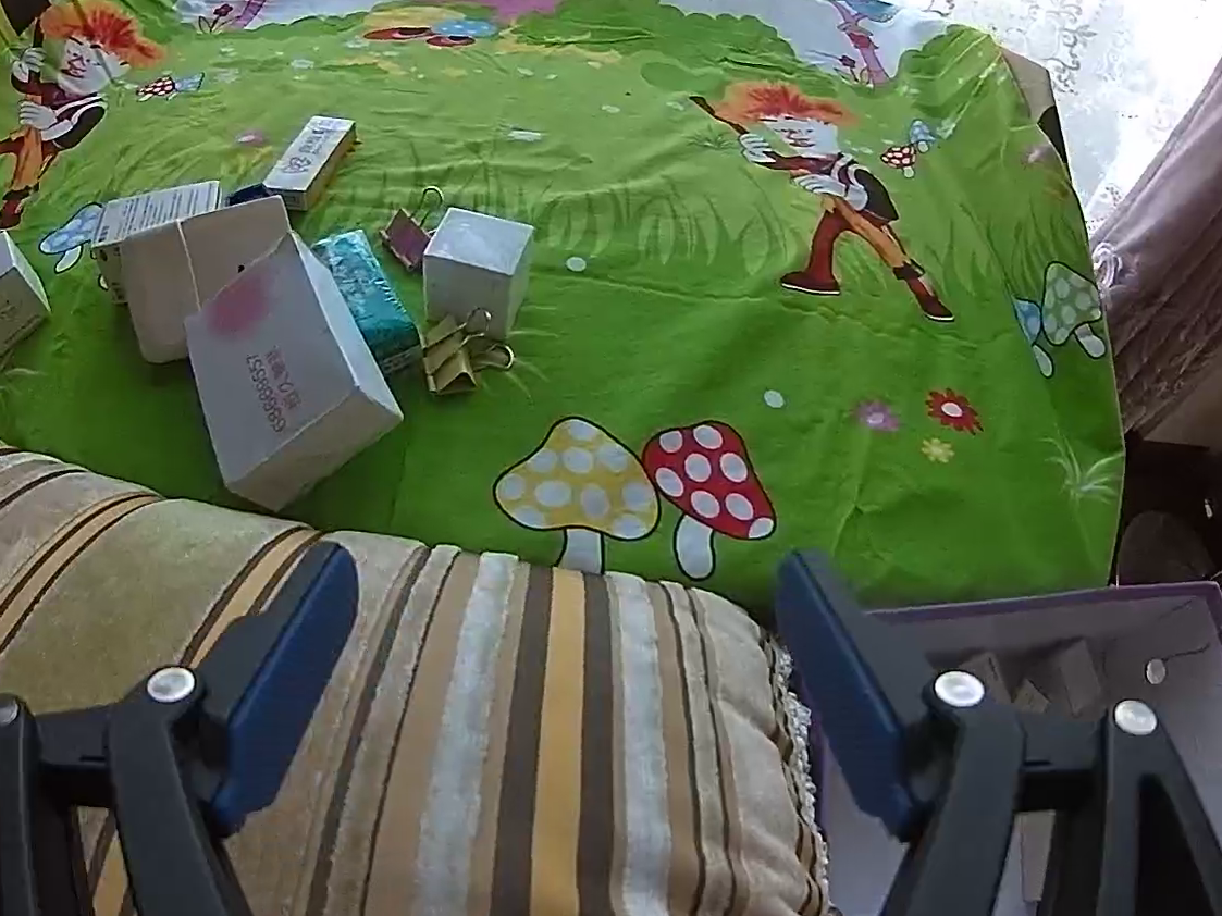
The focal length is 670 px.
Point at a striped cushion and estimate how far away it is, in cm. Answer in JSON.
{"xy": [537, 859], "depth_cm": 11.2}
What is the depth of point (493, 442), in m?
0.273
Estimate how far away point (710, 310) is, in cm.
33.1
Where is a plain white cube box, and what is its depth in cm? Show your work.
Position in the image: (477, 260)
Opposite edges: (462, 320), (490, 215)
Size in pixels = sqrt((490 - 462)^2 + (320 - 215)^2) = 109 px
Actual size ≈ 4.8 cm
Depth = focal length * actual size / size in pixels = 670 * 4.8 / 109 = 29.5 cm
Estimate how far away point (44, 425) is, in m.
0.245
